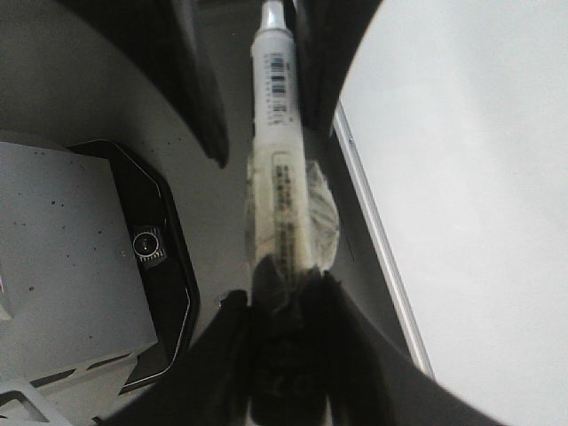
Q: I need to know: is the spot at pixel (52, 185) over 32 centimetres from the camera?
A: yes
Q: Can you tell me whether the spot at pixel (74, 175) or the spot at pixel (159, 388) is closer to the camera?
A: The nearer one is the spot at pixel (159, 388).
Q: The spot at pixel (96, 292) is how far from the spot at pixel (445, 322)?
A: ~51.6 centimetres
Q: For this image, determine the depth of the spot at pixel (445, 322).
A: About 39.7 centimetres from the camera.
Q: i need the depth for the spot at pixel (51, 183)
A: Approximately 64.8 centimetres.
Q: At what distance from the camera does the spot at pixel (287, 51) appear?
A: Depth: 13.4 centimetres.
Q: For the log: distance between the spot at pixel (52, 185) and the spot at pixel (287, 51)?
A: Estimated: 61.9 centimetres.
